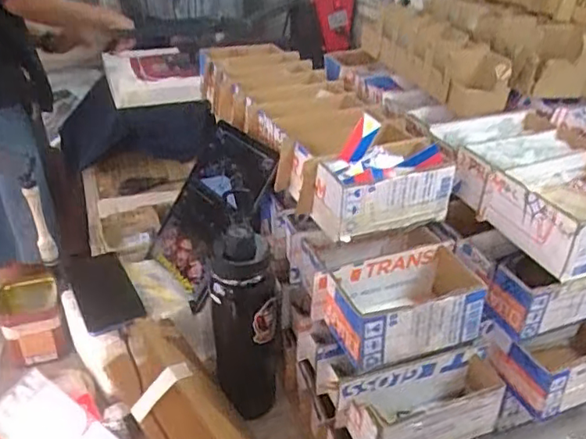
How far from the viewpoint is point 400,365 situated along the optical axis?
61.8 cm

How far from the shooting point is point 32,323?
2.645 feet

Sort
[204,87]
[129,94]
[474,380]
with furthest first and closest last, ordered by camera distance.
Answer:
[129,94] → [204,87] → [474,380]

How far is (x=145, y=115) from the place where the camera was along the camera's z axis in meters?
1.641

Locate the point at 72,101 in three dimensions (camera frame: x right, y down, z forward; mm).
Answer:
(-853, -455, 2213)

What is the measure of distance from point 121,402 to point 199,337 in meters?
0.142

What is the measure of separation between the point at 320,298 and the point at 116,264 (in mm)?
402

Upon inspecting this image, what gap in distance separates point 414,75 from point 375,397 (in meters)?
0.540

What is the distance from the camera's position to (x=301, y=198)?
724 millimetres

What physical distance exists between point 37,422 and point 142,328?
193 millimetres

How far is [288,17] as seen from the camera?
1.842 m

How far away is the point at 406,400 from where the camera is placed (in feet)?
2.141

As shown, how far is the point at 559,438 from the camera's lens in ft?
2.394

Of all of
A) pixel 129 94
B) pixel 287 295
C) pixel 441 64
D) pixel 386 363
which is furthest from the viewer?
pixel 129 94

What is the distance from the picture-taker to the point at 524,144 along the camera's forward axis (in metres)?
0.745

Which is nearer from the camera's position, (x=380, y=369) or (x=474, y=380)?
(x=380, y=369)

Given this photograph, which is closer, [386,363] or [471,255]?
[386,363]

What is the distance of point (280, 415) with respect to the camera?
764 millimetres

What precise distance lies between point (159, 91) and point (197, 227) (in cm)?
79.2

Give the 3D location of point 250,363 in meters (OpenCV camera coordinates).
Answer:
(-0.056, 0.190, 0.754)

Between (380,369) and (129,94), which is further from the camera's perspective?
(129,94)

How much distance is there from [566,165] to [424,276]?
0.230 meters

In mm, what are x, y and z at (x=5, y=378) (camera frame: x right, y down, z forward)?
(-407, 225, 812)
